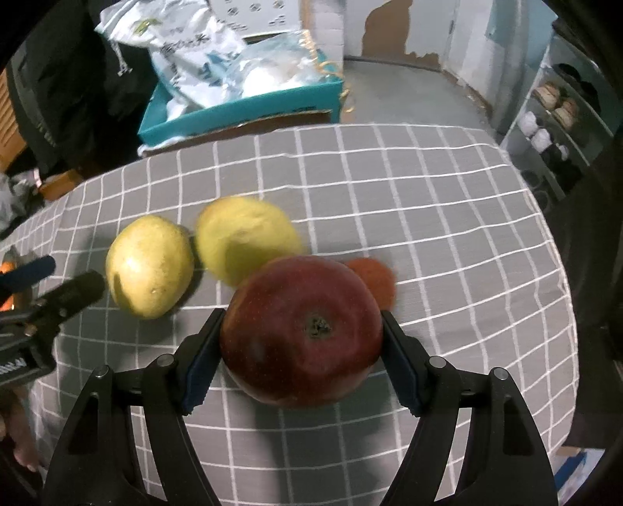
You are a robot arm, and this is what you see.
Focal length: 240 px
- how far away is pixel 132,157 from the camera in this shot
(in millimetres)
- 618 mm
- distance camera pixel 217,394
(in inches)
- 5.8 in
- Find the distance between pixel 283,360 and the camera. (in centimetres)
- 7.3 cm
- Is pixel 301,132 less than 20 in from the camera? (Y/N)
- Y
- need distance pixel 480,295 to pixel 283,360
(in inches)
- 7.0 in
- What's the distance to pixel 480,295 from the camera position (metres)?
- 0.157 m
